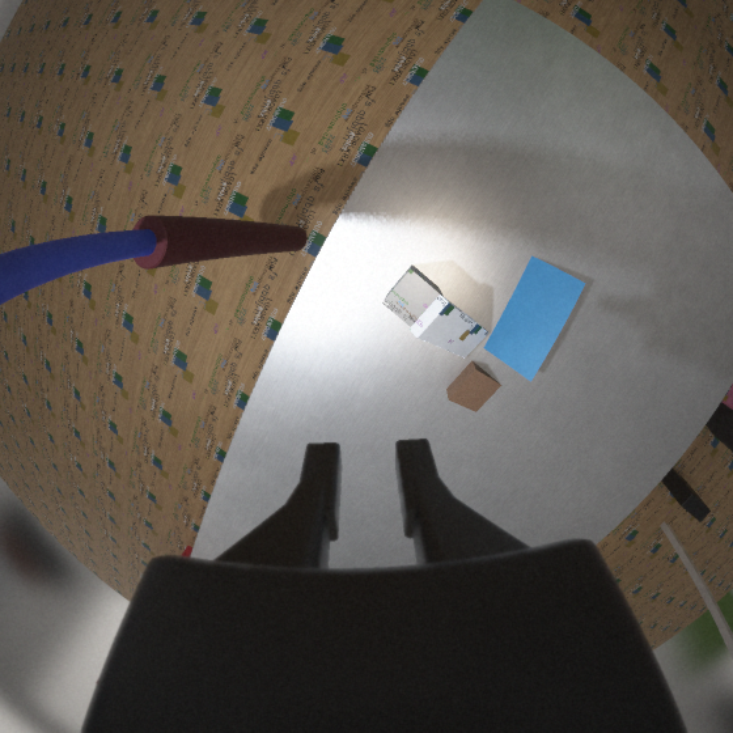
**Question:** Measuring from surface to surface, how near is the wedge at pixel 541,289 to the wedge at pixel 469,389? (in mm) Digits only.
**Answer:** 24

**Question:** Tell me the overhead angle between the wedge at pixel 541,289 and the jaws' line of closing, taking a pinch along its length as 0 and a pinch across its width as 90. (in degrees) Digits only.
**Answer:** 64

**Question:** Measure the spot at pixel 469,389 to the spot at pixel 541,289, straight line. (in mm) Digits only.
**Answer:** 165

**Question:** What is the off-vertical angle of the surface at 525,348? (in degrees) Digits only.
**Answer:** 49

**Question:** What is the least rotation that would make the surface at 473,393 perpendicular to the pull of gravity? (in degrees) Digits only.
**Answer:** 32

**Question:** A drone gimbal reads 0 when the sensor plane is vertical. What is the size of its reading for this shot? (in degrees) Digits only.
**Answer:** 68

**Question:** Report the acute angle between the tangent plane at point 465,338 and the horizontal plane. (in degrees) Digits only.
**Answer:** 52

